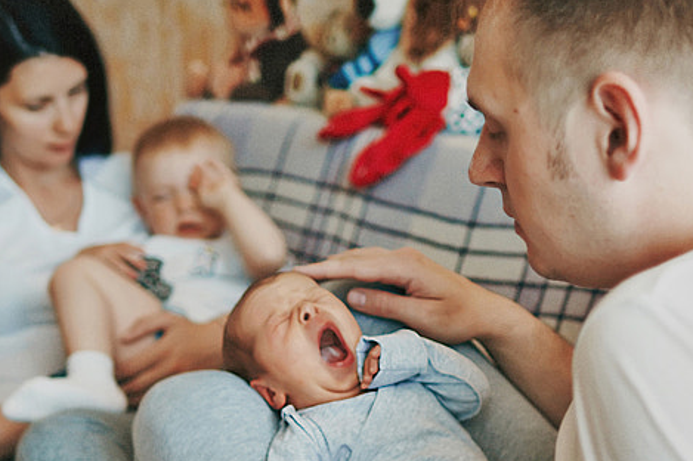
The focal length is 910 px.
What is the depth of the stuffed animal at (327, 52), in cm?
207.0
